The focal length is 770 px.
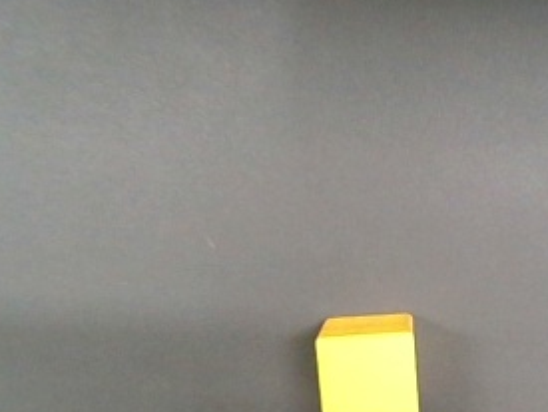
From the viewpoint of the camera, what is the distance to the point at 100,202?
453 mm

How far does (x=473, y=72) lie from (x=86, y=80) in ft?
0.687

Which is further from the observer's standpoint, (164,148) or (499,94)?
(164,148)

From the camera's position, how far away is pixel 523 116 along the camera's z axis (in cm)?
41.3

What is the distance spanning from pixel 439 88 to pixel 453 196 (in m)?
0.058

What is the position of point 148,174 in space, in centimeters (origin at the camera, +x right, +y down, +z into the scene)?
(-6.8, -1.6, 44.7)

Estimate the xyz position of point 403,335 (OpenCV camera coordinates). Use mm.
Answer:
(65, 65, 382)

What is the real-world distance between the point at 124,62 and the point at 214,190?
8.3 cm

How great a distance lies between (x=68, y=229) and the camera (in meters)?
0.457

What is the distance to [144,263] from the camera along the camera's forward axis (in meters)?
0.451

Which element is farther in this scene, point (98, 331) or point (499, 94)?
point (98, 331)

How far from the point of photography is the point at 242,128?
0.437 metres

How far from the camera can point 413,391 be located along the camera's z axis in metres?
0.382

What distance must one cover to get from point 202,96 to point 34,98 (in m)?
0.092

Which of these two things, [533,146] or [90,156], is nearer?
[533,146]

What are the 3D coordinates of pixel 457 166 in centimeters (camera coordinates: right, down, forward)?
(10.1, -2.2, 42.0)

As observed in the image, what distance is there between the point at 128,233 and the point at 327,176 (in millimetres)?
117

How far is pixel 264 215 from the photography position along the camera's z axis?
0.438 meters

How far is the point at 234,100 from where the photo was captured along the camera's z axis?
43.7cm

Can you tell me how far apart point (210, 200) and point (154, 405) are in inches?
4.93

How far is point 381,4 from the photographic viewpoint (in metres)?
0.422
